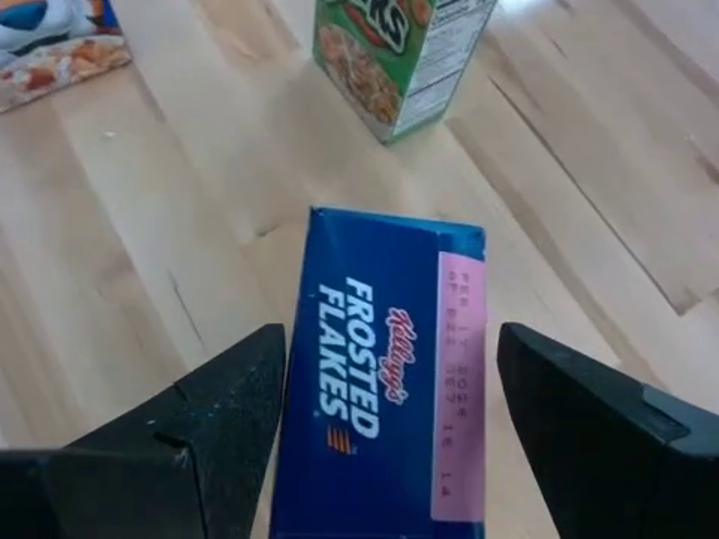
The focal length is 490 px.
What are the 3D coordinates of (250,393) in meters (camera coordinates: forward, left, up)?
(0.079, 0.018, -0.020)

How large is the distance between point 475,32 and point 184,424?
0.202 m

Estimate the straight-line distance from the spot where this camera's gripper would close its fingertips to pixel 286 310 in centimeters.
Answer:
12.5

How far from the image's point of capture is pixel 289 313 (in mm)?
226

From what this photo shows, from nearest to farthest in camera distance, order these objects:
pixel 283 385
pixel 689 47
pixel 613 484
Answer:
pixel 613 484 < pixel 283 385 < pixel 689 47

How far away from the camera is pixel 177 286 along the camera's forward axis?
224mm

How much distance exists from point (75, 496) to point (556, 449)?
7.4 cm

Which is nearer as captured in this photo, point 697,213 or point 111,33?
point 111,33

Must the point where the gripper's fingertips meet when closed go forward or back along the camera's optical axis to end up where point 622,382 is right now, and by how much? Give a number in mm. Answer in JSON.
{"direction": "back", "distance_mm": 32}

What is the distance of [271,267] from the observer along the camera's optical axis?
232mm

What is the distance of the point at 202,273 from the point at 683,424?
20.1 cm

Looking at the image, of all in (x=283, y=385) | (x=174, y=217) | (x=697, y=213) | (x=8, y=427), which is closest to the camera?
(x=283, y=385)

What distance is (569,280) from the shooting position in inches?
9.80

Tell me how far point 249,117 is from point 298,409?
7.83 inches

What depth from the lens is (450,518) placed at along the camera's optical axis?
92mm

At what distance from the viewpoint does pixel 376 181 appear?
0.255 meters

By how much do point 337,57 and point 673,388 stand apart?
0.235 m

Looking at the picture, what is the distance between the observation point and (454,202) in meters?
0.256

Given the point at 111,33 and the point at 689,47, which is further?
the point at 689,47

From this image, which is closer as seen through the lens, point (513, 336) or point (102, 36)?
point (513, 336)

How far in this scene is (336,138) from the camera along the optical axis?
10.25 inches

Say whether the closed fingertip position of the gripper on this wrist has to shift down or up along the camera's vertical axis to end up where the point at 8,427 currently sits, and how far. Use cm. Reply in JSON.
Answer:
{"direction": "down", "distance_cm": 4.6}

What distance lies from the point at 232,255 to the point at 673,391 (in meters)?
0.222

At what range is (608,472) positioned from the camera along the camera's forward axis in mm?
71

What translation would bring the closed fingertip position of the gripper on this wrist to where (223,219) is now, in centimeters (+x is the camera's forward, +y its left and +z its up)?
(12.8, 7.6, 4.2)

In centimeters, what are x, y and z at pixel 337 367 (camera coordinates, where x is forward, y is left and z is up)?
(9.9, 0.4, -2.0)

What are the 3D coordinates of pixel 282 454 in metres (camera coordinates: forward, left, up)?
(0.096, 0.015, -0.036)
